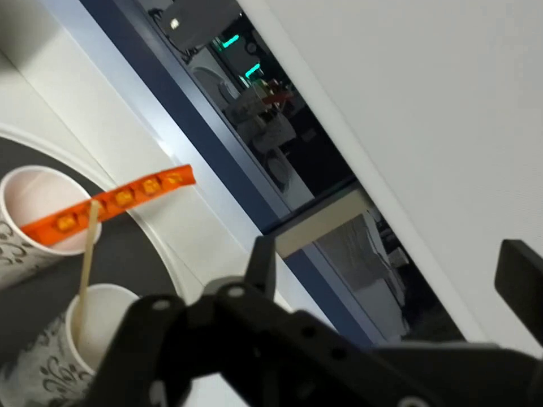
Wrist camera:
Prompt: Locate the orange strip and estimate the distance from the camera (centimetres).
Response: (x=125, y=197), 42.3 cm

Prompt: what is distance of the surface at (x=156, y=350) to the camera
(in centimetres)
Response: Estimated at 9.2 cm.

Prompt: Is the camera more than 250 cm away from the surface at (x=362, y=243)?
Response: no

